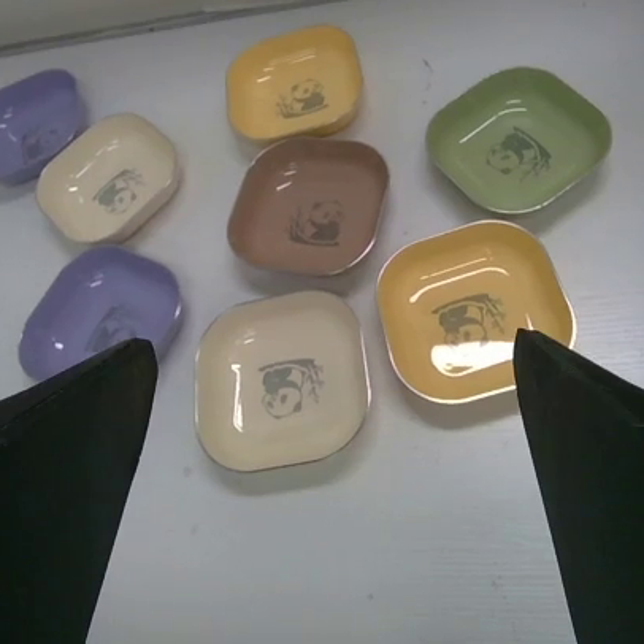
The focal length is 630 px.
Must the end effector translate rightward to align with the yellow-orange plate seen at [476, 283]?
Yes
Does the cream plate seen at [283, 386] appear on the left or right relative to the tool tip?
left
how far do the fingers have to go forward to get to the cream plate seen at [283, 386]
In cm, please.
18.2
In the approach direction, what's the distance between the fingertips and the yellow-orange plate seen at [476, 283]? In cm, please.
24.9
